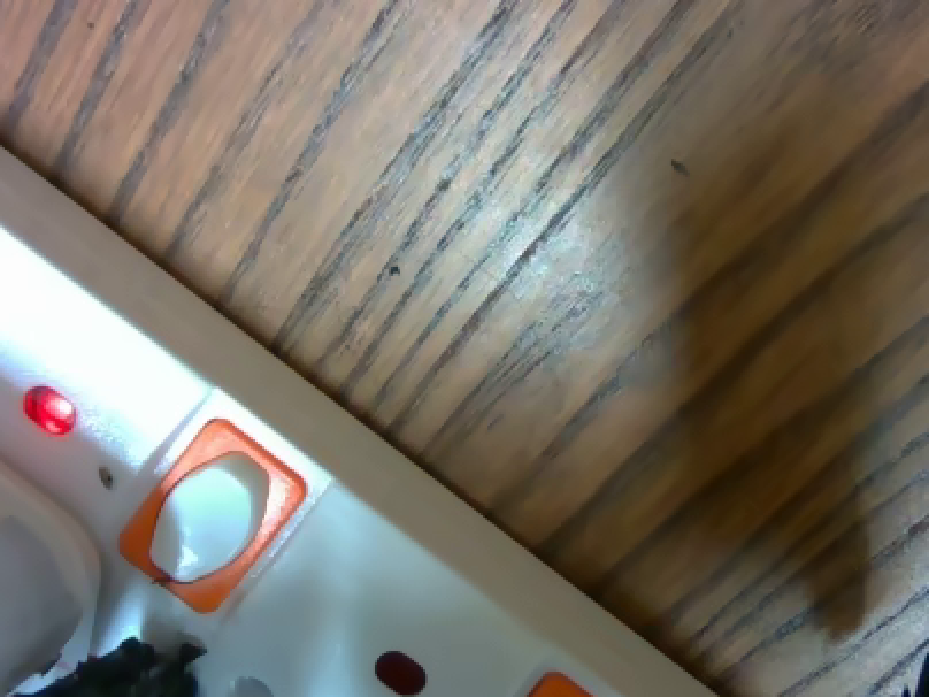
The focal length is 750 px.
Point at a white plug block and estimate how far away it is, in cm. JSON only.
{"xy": [210, 514], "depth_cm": 9.5}
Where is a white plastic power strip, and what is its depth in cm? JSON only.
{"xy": [37, 307], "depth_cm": 9.3}
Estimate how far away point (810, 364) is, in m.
0.101
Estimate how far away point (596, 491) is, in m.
0.110
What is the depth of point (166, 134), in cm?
10.5
